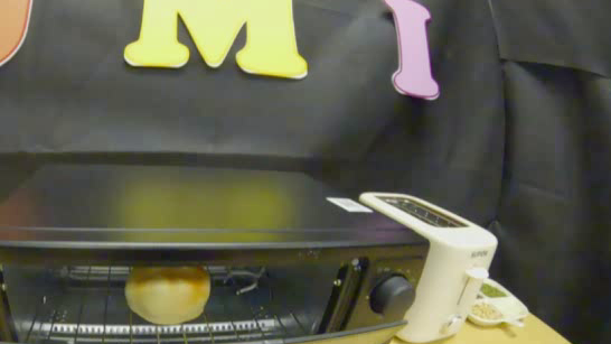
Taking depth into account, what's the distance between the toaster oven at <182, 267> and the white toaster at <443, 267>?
approximately 307 mm
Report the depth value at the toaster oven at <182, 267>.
approximately 193 mm
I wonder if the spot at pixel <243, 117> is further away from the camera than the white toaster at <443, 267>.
yes
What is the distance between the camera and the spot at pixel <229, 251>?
approximately 198 mm
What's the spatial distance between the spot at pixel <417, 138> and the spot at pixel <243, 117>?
approximately 437 mm
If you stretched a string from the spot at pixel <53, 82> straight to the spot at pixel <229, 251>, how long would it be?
approximately 504 mm
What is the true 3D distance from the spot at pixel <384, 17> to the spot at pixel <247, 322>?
approximately 781 mm
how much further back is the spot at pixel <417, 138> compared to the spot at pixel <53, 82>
approximately 371 mm
